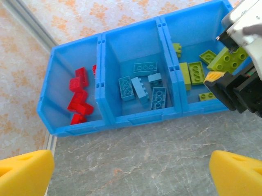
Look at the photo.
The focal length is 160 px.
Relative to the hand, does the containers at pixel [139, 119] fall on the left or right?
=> right
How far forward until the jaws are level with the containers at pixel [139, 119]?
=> ~22 centimeters
